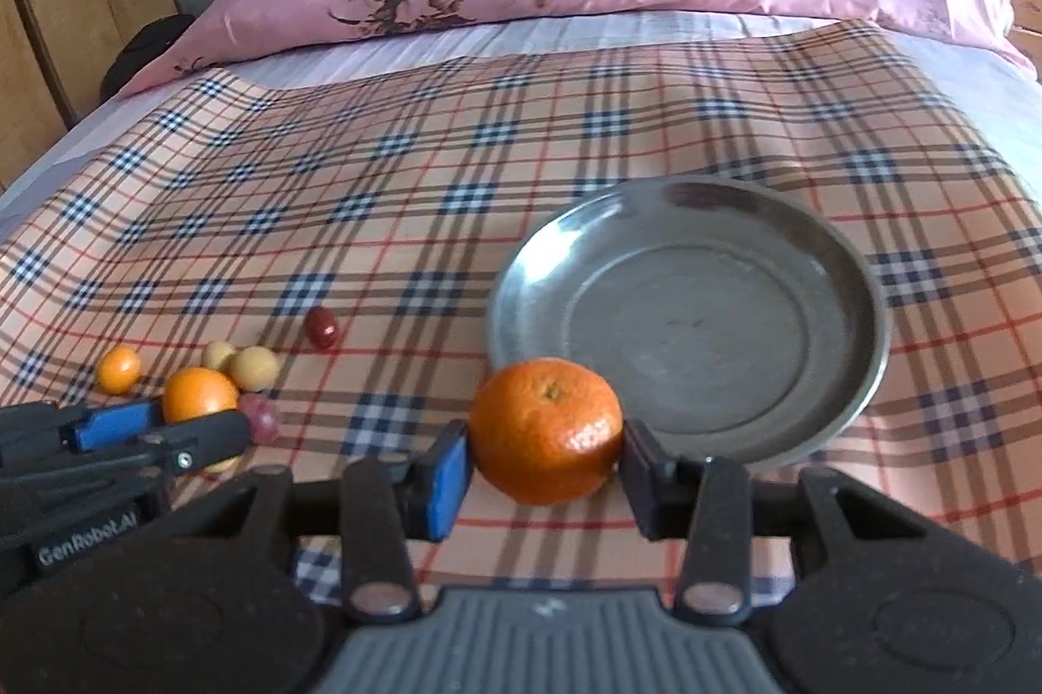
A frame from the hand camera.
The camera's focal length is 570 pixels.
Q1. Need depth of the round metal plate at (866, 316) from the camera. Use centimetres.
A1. 26.3 cm

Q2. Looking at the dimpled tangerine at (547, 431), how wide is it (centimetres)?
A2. 3.6 cm

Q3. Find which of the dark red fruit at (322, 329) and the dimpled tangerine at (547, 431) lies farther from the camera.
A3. The dark red fruit

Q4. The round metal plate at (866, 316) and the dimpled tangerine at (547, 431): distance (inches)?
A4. 8.6 in

